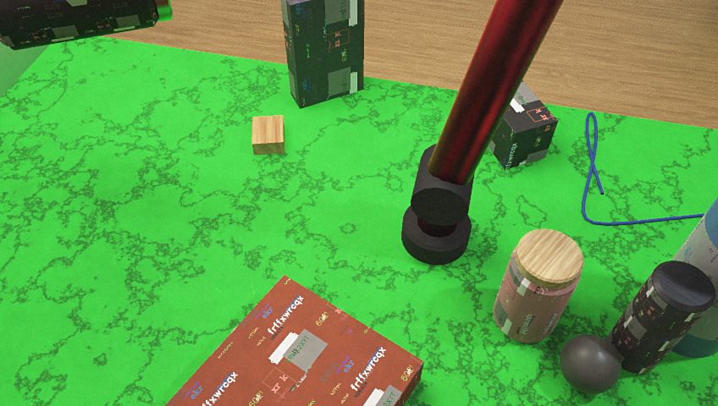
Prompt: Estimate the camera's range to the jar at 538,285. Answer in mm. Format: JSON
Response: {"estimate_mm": 547}

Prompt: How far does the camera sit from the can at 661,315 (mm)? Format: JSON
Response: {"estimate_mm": 525}

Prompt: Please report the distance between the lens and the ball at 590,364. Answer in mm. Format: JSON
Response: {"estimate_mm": 559}

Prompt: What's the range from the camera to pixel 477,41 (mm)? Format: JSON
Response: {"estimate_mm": 1996}

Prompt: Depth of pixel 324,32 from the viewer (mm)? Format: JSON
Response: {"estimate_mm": 783}

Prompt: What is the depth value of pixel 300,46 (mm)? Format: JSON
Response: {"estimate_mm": 781}

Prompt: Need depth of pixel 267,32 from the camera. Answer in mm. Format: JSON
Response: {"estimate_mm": 2024}

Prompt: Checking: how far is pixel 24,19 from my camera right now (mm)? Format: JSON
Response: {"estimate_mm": 514}

